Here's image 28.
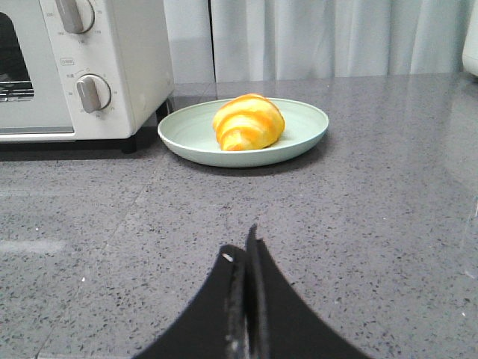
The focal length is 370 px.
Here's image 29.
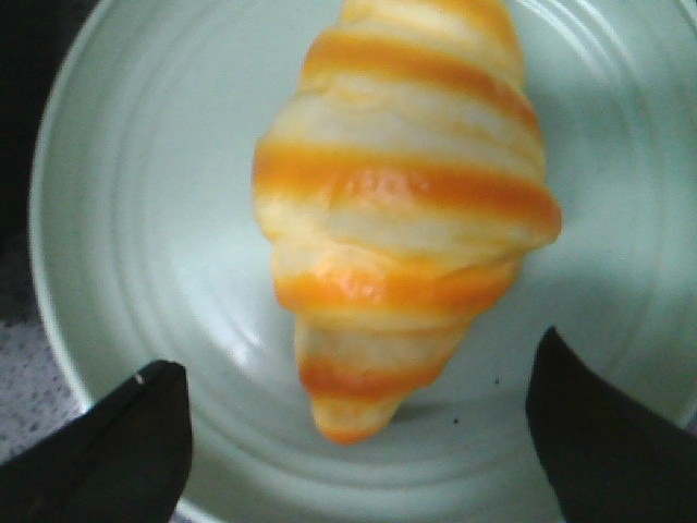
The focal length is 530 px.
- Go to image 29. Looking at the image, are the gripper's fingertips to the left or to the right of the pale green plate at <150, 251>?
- Right.
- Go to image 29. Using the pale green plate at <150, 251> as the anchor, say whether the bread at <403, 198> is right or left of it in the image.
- Right.
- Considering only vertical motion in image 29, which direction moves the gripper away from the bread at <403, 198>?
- Down.
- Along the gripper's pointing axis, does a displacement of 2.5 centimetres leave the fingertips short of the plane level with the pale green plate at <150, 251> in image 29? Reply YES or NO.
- YES.
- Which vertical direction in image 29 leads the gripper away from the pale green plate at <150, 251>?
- Down.
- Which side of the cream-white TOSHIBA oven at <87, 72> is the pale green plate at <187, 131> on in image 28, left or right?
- Right.
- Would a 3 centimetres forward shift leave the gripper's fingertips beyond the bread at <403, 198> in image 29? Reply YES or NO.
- YES.
